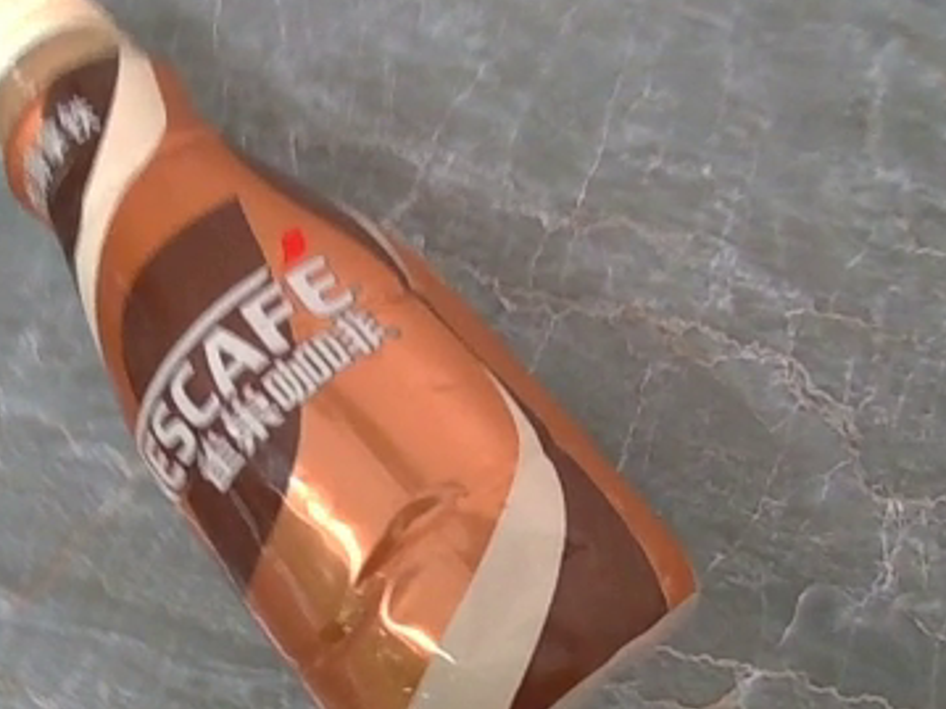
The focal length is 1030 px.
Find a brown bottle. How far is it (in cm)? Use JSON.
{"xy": [420, 528], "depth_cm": 13.7}
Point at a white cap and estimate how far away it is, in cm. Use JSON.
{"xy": [22, 9], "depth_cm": 18.5}
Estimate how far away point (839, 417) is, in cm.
20.2
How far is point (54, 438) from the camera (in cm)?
20.3
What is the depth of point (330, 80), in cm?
21.7
